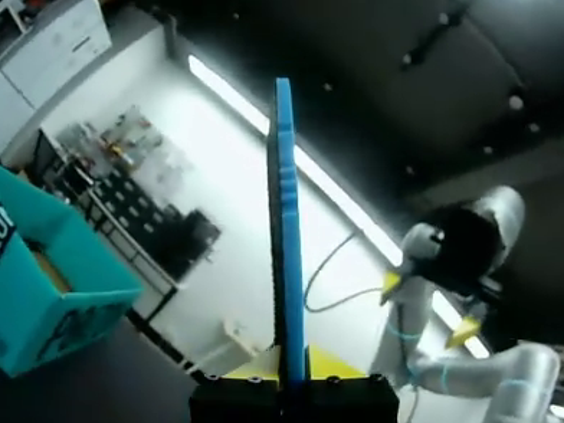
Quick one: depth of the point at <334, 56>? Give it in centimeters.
About 277.3 cm
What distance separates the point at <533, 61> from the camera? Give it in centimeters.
About 131.9 cm
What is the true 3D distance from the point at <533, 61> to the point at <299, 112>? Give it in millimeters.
About 2422 mm
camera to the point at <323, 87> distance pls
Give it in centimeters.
About 323.6 cm
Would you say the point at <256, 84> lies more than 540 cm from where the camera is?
No
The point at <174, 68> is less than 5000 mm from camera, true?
Yes
